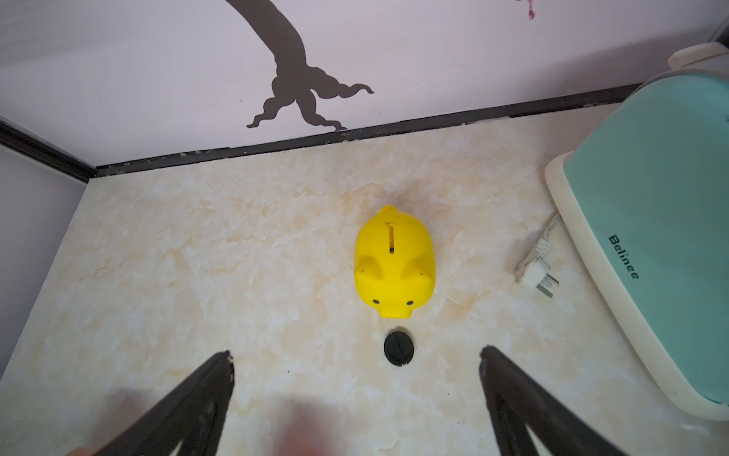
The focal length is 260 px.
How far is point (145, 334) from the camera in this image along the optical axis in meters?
0.416

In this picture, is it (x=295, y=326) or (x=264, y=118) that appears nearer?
(x=295, y=326)

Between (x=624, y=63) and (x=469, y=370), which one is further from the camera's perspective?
(x=624, y=63)

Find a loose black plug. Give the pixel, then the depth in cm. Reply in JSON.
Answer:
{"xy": [399, 347], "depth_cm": 32.4}

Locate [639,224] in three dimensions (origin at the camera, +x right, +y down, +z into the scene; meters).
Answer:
(0.270, 0.005, 0.241)

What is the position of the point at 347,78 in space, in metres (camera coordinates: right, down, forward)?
(-0.013, -0.216, 0.420)

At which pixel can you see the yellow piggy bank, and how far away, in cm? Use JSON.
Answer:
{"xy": [394, 261], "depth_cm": 26.8}

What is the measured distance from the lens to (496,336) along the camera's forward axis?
31.1 cm

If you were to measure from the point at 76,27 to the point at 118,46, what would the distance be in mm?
45

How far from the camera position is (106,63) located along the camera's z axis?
393 millimetres

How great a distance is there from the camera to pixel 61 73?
407 millimetres

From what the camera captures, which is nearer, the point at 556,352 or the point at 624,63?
the point at 556,352

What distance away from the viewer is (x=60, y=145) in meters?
0.554

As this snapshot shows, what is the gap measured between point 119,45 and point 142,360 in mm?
444

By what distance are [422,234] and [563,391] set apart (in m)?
0.221

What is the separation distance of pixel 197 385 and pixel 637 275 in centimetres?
37.3

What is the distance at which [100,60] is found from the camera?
0.390m

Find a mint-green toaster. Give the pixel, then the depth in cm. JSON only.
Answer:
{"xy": [650, 236], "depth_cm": 23.2}

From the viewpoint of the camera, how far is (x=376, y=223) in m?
0.299

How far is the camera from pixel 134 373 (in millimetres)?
395
